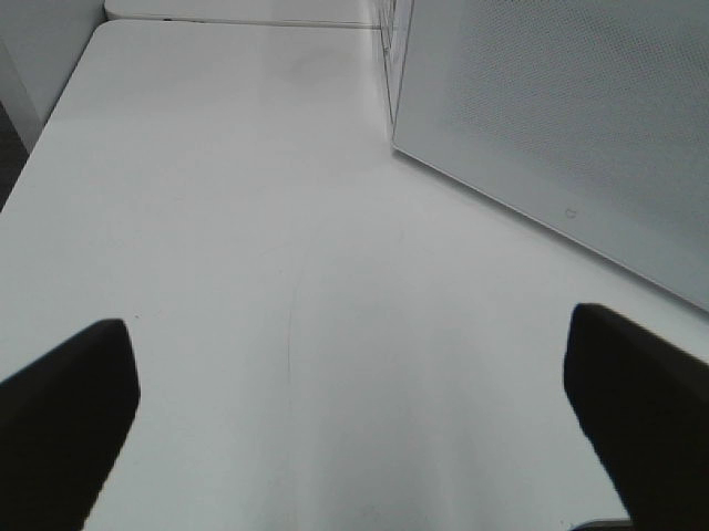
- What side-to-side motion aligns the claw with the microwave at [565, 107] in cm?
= right: 15.4
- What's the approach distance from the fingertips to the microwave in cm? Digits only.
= 29.1
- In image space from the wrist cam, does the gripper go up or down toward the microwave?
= up
